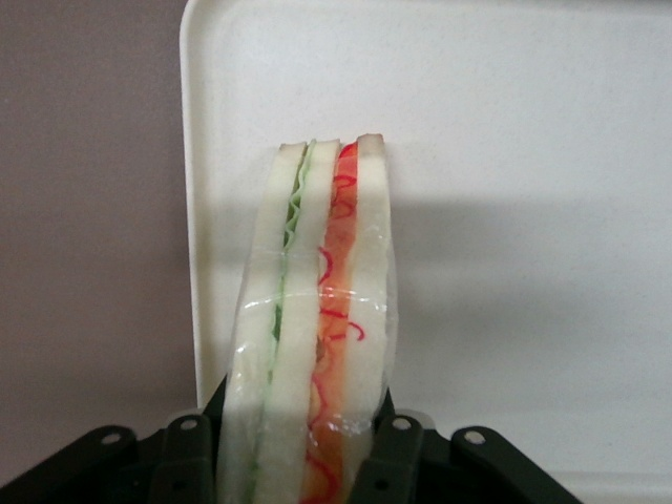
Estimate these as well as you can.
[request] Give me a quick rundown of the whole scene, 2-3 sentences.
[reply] A sandwich in clear plastic wrap sits between the gripper's two jaws, with green and orange-red layers showing between the slices of bread. Behind it is a pale tray with rounded corners, otherwise empty in view. The tray rests on a plain brownish surface.
[request] Could you estimate how far the point at (44, 208) is from the camera (cm)?
[reply] Approximately 19.4 cm
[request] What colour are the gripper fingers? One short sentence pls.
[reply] The gripper fingers are black.
[request] Camera-wise, the sandwich @ (314, 327) or the tray @ (503, 158), which is closer?
[reply] The sandwich
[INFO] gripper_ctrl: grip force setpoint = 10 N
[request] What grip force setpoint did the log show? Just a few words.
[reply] 10 N
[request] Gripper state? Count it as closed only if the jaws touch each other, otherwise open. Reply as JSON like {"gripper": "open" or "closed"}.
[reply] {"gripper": "open"}
